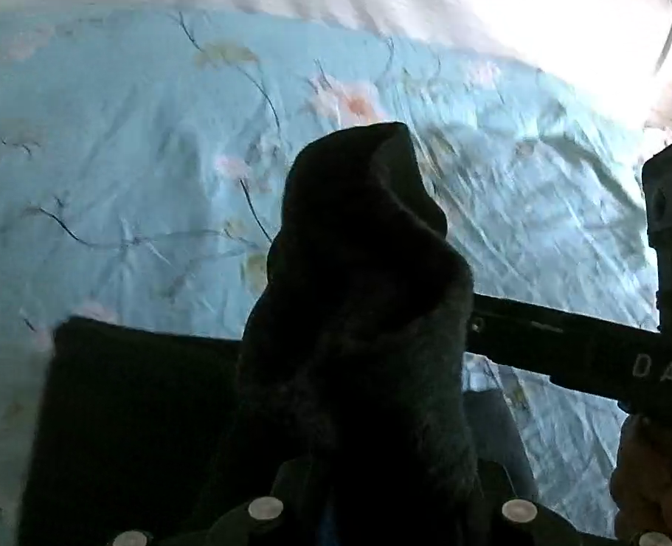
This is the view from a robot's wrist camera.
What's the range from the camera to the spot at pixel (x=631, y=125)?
around 71.4cm
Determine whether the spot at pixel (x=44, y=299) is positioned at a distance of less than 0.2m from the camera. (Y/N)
N
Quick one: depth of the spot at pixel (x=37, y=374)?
around 20.6cm
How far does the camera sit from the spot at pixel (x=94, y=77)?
around 36.9cm
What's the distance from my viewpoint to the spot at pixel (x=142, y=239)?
around 28.7cm
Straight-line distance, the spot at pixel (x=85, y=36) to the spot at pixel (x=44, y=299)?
around 31.9cm
